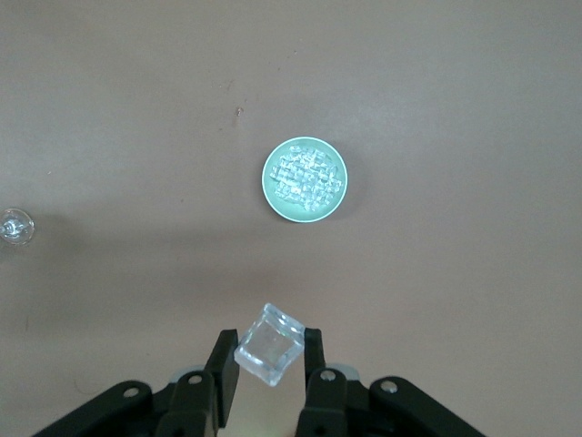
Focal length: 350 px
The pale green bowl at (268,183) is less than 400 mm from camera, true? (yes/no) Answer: No.
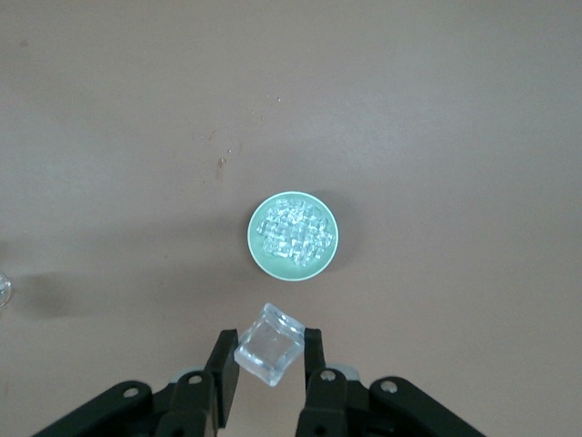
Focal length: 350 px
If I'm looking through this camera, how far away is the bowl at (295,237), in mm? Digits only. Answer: 550
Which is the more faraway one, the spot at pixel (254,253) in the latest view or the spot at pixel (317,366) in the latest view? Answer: spot at pixel (254,253) in the latest view
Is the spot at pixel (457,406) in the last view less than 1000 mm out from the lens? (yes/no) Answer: Yes.
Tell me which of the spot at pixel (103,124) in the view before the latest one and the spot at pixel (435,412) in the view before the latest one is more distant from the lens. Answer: spot at pixel (103,124) in the view before the latest one
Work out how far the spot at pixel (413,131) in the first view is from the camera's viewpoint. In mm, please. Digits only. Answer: 587
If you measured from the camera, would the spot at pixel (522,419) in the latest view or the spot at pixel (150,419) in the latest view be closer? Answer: spot at pixel (150,419) in the latest view
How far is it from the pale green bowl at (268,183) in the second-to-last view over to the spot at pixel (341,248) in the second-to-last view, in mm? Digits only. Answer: 174
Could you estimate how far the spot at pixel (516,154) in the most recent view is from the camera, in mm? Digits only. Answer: 544
